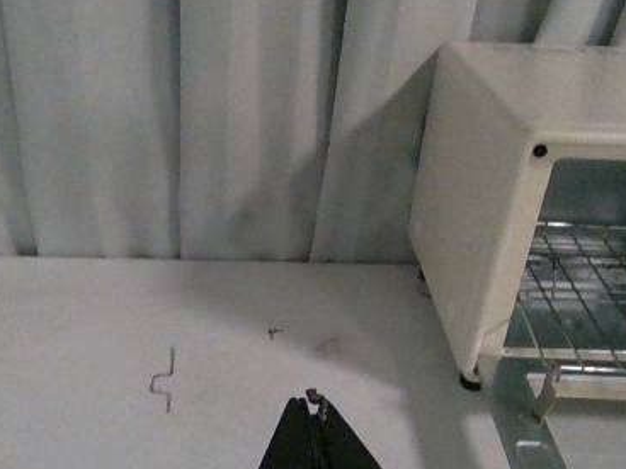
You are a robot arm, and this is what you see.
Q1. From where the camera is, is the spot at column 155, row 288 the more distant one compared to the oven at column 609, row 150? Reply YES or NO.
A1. YES.

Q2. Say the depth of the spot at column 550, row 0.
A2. About 0.545 m.

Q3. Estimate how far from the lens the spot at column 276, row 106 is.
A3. About 0.543 m.

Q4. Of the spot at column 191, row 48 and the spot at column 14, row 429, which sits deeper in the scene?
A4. The spot at column 191, row 48.

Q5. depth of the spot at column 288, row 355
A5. About 0.515 m.

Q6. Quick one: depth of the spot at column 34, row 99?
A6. About 0.514 m.

